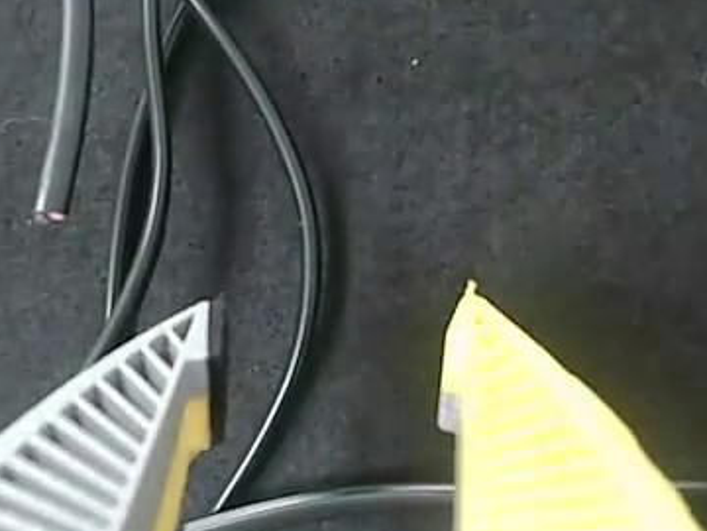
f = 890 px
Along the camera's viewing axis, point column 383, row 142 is 15.3 centimeters out.
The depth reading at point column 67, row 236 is 16.3 centimeters.
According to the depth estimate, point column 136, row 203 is 16.0 centimeters from the camera.
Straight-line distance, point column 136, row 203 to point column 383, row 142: 4.6 centimeters.
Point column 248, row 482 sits 15.3 centimeters from the camera.
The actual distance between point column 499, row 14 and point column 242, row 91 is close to 4.6 centimeters.
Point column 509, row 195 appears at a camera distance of 14.8 centimeters.
